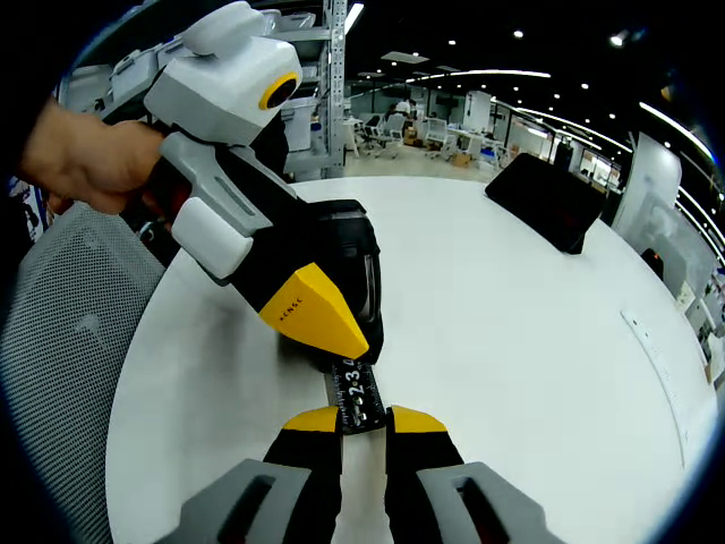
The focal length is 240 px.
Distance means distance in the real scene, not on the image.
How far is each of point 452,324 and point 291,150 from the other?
106.8cm

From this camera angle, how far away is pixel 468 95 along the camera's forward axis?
3751mm

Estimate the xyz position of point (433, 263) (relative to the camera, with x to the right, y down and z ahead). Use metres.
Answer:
(0.071, -0.025, 0.243)

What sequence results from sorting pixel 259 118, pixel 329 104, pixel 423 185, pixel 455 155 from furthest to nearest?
pixel 455 155, pixel 329 104, pixel 423 185, pixel 259 118

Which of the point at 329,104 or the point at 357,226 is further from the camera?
the point at 329,104

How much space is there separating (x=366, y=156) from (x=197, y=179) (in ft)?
13.724

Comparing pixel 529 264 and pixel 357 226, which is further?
pixel 529 264

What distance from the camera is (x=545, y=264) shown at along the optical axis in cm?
25.5

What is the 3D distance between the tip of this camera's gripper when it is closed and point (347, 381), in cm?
1.7

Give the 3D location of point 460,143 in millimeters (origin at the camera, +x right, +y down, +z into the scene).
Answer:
(1824, -2771, 3748)

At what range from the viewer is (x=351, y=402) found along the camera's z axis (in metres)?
0.113

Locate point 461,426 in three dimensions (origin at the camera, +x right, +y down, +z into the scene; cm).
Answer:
(5.9, 8.5, 12.1)

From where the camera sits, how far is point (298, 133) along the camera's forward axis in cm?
86.4

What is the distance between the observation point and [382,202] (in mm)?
363

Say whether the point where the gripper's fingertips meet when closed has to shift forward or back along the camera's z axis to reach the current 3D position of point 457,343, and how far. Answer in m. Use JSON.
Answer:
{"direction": "forward", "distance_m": 0.043}

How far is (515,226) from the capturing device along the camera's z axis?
0.335 m

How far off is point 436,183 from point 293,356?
45.7 centimetres

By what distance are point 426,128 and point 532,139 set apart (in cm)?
249.7

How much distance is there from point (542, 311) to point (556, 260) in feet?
0.461

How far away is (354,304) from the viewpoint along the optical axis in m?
0.121

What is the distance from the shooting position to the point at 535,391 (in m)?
0.133

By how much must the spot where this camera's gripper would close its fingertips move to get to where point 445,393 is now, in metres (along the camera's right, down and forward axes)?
(0.048, 0.007, 0.013)

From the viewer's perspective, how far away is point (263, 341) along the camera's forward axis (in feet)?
0.548

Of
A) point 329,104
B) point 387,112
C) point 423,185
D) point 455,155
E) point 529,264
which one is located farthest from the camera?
point 387,112

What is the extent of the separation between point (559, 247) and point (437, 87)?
589.6cm

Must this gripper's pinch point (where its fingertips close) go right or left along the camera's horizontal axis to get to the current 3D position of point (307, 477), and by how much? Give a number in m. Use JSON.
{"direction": "left", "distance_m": 0.020}

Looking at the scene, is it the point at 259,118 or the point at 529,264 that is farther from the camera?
the point at 529,264
